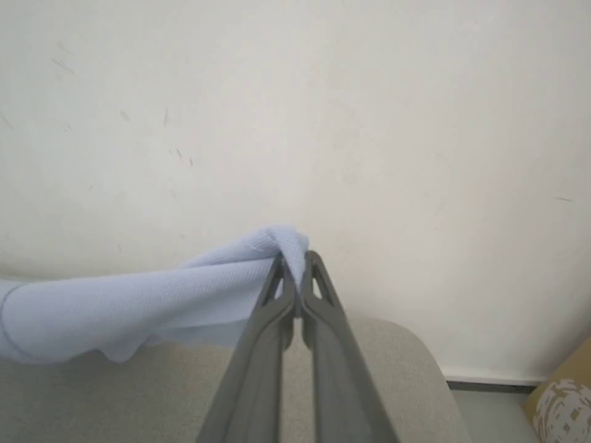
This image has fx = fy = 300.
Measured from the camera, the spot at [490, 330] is 674 millimeters away.
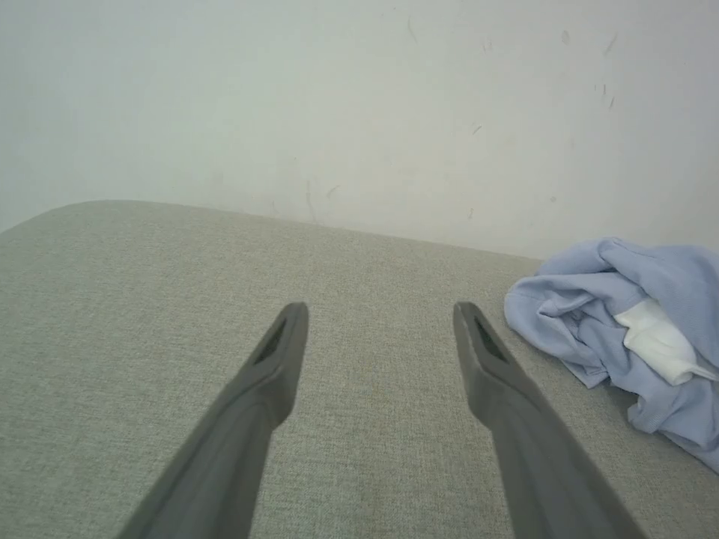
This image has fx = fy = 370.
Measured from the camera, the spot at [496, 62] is 470 millimeters away.
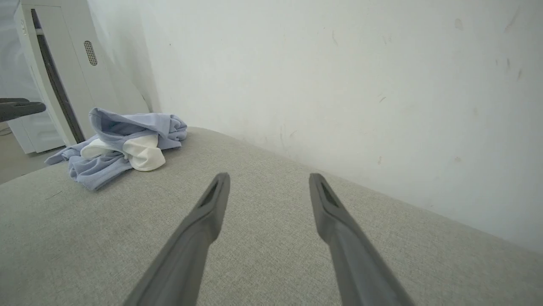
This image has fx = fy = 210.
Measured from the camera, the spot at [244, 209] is 267 millimeters away.
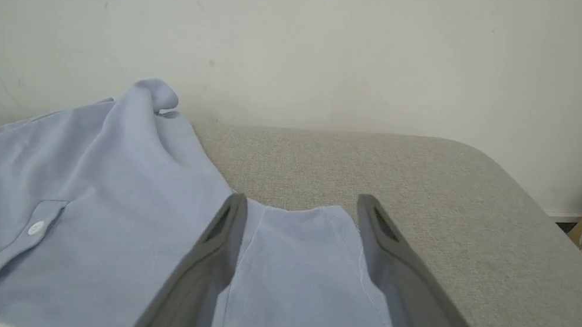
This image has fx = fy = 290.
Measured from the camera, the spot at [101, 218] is 240 millimeters away.
